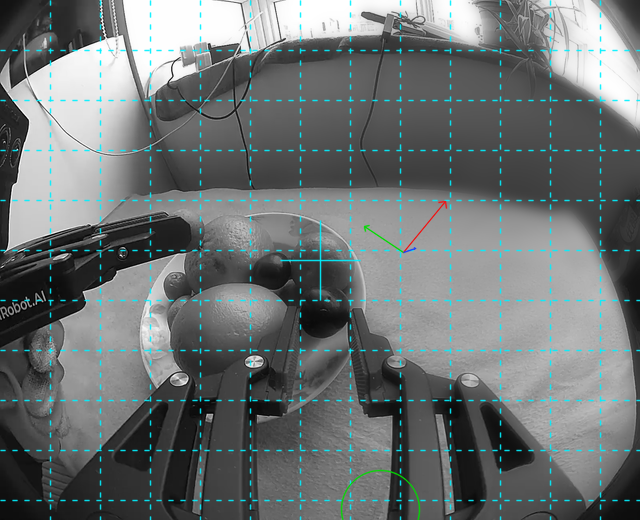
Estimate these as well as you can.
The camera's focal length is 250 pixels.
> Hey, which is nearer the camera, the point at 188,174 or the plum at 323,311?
Looks like the plum at 323,311.
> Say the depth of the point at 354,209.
The depth is 26.1 cm.
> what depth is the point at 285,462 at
The depth is 10.6 cm.
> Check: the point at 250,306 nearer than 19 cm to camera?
yes
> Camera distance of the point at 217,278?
Around 15.2 cm.
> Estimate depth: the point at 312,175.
Its depth is about 43.9 cm.
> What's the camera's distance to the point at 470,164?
About 34.5 cm.
